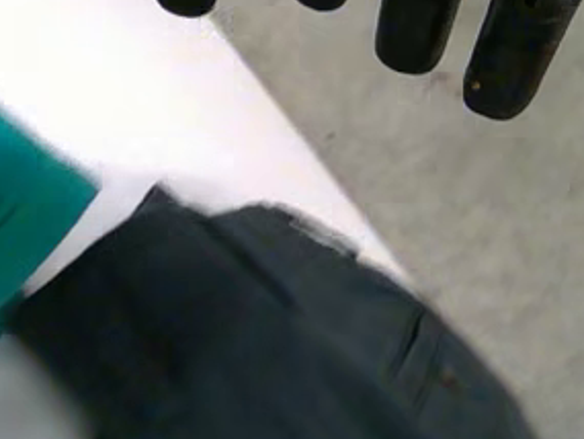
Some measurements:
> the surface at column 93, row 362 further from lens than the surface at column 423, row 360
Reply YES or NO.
NO
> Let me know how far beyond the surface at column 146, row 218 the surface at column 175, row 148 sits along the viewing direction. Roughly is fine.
approximately 188 mm
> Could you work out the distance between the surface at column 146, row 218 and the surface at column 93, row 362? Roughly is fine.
approximately 50 mm
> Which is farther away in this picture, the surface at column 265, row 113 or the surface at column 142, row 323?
the surface at column 265, row 113
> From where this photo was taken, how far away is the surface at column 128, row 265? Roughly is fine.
approximately 242 mm
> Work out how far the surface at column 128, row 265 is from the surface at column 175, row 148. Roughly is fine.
approximately 211 mm
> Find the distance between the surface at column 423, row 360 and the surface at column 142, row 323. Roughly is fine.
approximately 130 mm
